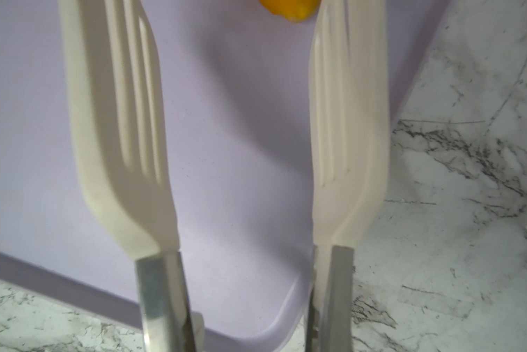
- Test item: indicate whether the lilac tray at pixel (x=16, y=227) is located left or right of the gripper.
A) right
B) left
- B
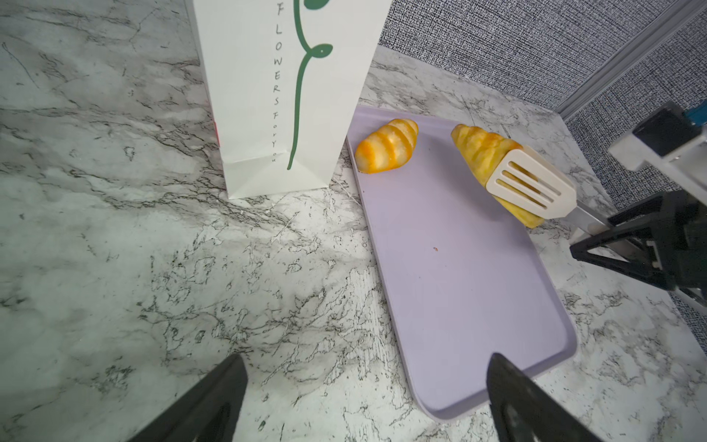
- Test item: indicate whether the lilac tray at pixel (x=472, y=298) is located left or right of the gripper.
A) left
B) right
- B
